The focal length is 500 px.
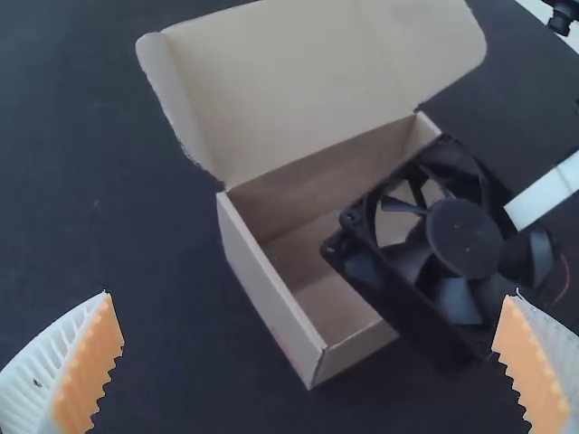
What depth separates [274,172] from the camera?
33.6cm

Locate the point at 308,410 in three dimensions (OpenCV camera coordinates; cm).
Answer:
(-0.2, 13.2, 33.7)

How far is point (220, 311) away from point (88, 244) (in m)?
0.13

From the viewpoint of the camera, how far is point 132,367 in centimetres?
33.9

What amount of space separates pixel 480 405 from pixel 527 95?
1.307 feet

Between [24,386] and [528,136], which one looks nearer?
[24,386]

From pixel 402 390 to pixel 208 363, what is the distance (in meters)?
0.14

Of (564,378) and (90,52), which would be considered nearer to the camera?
(564,378)

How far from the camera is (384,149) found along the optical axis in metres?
0.40

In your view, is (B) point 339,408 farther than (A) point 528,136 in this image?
No

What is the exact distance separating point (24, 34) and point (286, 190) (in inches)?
20.36

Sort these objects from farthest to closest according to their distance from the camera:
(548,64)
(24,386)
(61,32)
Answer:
(548,64), (61,32), (24,386)

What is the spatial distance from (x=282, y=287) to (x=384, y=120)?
15.6 centimetres

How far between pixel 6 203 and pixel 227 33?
27.9 cm

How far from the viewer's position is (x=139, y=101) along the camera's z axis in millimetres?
489

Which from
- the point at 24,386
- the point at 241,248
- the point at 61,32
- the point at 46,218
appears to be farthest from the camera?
the point at 61,32

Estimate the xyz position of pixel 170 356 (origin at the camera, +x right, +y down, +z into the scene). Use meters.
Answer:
(-0.106, 0.097, 0.348)

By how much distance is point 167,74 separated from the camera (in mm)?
276

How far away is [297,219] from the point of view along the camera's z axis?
407mm

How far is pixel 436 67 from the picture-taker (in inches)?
13.71

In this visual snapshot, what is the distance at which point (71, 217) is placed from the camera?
40.4 cm

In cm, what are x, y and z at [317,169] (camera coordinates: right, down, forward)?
(0.4, -4.1, 36.5)

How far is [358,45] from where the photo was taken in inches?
14.34
